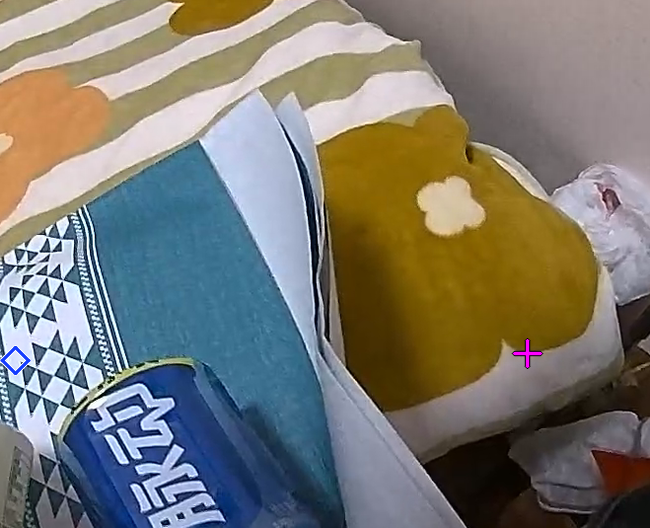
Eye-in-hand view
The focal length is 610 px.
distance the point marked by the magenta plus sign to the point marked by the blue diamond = 332 millimetres
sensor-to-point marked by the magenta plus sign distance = 416 millimetres
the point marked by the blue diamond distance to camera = 259 millimetres
